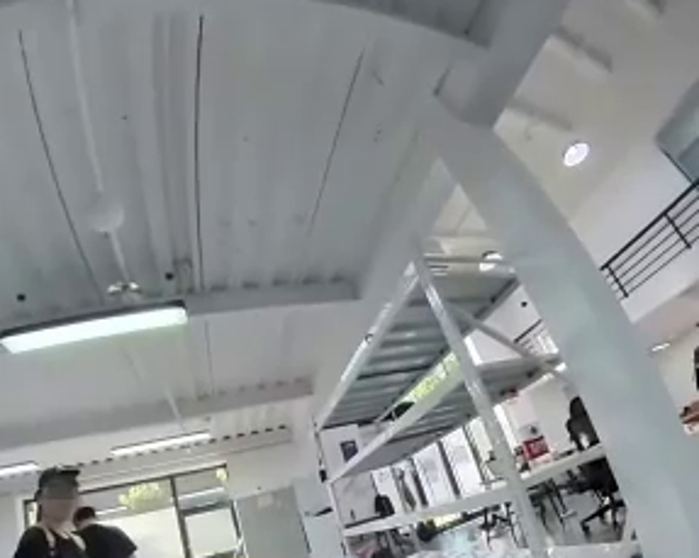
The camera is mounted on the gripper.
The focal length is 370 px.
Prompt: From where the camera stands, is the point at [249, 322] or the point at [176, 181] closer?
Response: The point at [176, 181] is in front.

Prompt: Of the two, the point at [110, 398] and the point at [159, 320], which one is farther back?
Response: The point at [110, 398] lies farther out.

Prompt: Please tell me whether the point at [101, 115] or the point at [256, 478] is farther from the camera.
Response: The point at [256, 478] is farther.

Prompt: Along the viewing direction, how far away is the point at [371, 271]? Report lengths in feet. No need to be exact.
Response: The camera is 10 ft from the point at [371, 271].

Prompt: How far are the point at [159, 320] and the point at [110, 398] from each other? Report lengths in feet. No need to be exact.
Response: Roughly 7 ft.

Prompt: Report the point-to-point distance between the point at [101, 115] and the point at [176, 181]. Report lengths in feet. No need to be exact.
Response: About 2 ft apart.

